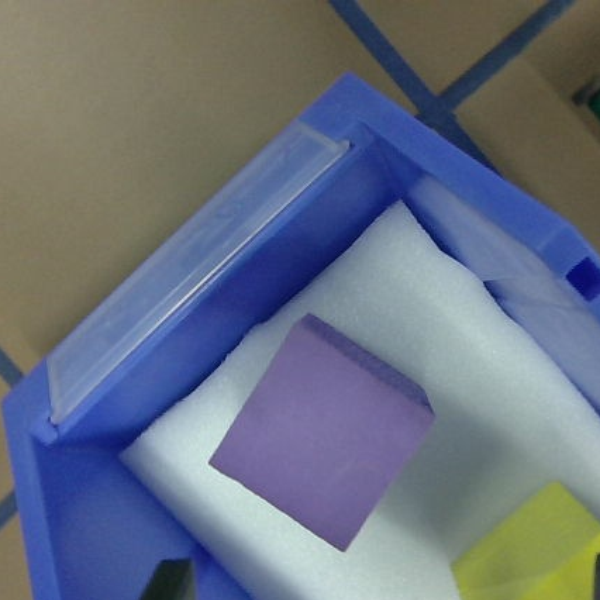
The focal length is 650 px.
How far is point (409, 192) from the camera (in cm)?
25.6
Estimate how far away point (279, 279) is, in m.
0.278
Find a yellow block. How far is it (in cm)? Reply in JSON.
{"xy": [524, 578], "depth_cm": 24.5}
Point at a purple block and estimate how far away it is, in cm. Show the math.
Pixel: (330, 423)
Edges: (257, 386), (394, 477)
Size in the image = √((394 - 257)² + (477 - 386)²) = 164 px
Actual size ≈ 5.9 cm
Distance from the camera = focal length · actual size / size in the image = 650 · 5.9 / 164 = 23.4 cm
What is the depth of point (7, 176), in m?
0.319
